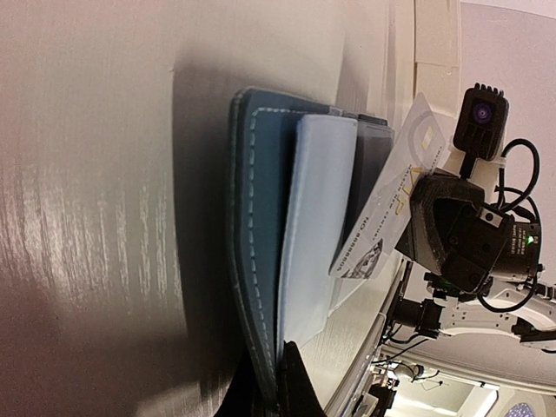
Estimate the camera's range to the point at x=436, y=259.
=> 162 mm
I'd like the distance from the camera to the point at x=253, y=26.
=> 63 mm
quick q: the point at x=284, y=53 under 32 mm from the cam? (yes/no)
=> no
Say how far the point at x=380, y=29 is from the point at x=234, y=327.
=> 188 mm
What's the 3D distance the point at x=86, y=165 to the point at x=284, y=53?
=> 62 mm
Depth reading at the point at x=86, y=165?
=> 39 mm
Report the depth value at the point at x=234, y=327.
=> 83 mm
